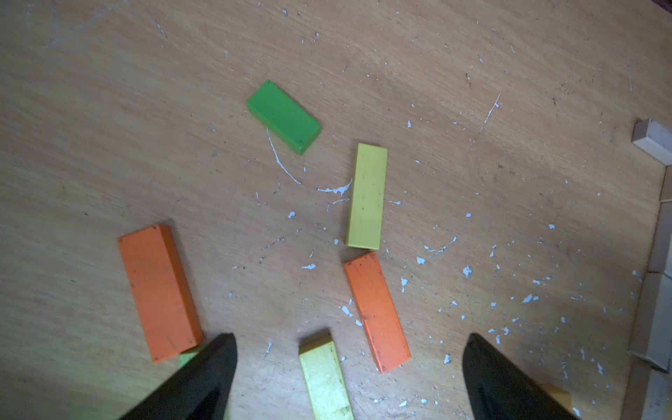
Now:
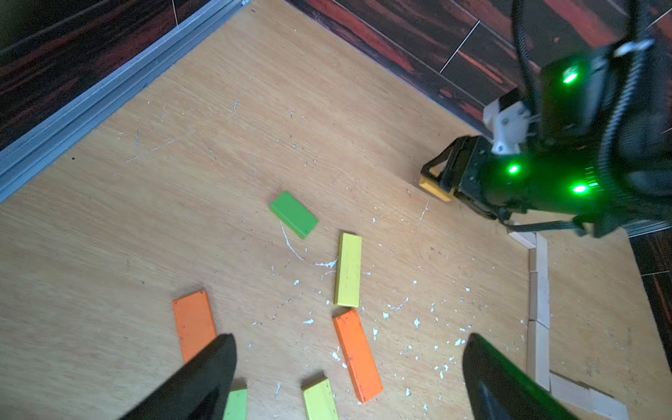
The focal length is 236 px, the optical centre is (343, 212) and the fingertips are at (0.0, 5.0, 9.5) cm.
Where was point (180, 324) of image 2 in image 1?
[129, 267]
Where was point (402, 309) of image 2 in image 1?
[446, 253]
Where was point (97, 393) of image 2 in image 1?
[49, 343]
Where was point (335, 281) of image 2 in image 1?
[346, 214]
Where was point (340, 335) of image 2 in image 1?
[352, 287]
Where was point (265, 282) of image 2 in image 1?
[247, 214]
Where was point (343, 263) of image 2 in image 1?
[358, 188]
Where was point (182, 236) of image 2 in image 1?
[131, 152]
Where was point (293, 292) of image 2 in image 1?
[286, 228]
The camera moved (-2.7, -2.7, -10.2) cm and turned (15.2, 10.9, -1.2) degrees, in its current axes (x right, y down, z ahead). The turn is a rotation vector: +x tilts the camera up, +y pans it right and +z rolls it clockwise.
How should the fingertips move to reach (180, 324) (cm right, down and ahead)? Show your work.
Same point in image 1: (129, 267)
Lens distortion: small
With the camera's turn undone = (129, 267) rotated by (-15.2, -10.9, 1.2) degrees = (-11, 357)
Disparity in x = -11 - 180 = -191 px
Pixels from centre = -11 - 343 = -354 px
Depth = (focal length * move right - pixels from centre * move ahead) / disparity = (236 * (-2.7) - (-354) * (-10.2)) / (-191) = (-637.2 - 3610.8) / (-191) = -4248 / (-191) = 22.2 cm
Right of the camera ≈ -15.5 cm
Down from the camera ≈ 9.9 cm
Offset = (right, down, depth) - fingertips = (-15.5, 9.9, 22.2) - (0.0, 5.0, 9.5) = (-15.5, 4.9, 12.7) cm
Between the fingers? no
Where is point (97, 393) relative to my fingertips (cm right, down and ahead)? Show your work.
Same point in image 1: (49, 343)
Lens distortion: small
With the camera's turn undone = (49, 343) rotated by (-15.2, -10.9, 1.2) degrees = (-239, 516)
Disparity in x = -239 - 97 = -336 px
Pixels from centre = -239 - 343 = -582 px
Depth = (focal length * move right - pixels from centre * move ahead) / disparity = (236 * (-2.7) - (-582) * (-10.2)) / (-336) = (-637.2 - 5936.4) / (-336) = -6573.6 / (-336) = 19.6 cm
Right of the camera ≈ -20.6 cm
Down from the camera ≈ 14.1 cm
Offset = (right, down, depth) - fingertips = (-20.6, 14.1, 19.6) - (0.0, 5.0, 9.5) = (-20.6, 9.1, 10.1) cm
Between the fingers? no
